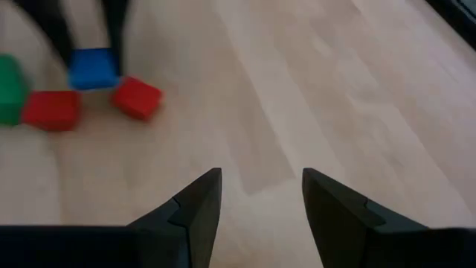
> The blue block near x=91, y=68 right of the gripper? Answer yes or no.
no
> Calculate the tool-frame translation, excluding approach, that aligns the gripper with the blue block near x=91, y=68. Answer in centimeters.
It's 13 centimeters left and 4 centimeters up.
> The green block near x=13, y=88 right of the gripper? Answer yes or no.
no
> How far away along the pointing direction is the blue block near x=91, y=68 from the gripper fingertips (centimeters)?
About 10 centimeters.
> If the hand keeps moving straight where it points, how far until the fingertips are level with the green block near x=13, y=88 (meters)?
I'd say 0.11 meters.
